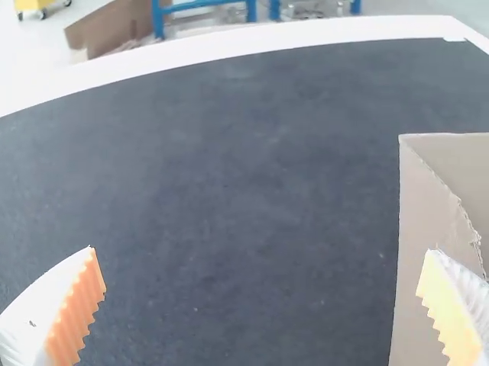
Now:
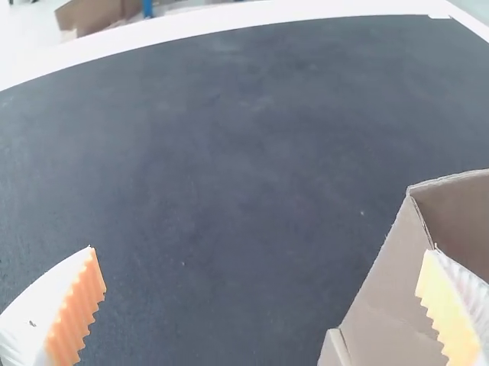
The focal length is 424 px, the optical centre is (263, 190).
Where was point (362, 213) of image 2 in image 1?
[382, 256]
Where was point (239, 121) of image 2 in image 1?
[253, 155]
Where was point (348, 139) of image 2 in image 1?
[365, 174]
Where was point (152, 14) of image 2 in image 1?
[163, 35]
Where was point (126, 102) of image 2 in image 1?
[136, 132]
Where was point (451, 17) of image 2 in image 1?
[466, 39]
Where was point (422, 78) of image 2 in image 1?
[439, 106]
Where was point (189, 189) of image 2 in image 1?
[202, 228]
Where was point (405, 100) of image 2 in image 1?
[422, 130]
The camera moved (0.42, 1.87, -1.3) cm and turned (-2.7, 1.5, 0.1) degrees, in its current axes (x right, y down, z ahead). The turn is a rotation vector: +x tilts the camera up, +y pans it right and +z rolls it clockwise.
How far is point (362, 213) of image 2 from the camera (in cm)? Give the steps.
Match in image 1: (382, 256)
Lens distortion: too large to triangulate
Depth by eye ≈ 38.7 cm
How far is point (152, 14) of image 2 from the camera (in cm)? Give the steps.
Match in image 1: (163, 35)
Lens distortion: too large to triangulate
Depth by eye ≈ 258.5 cm
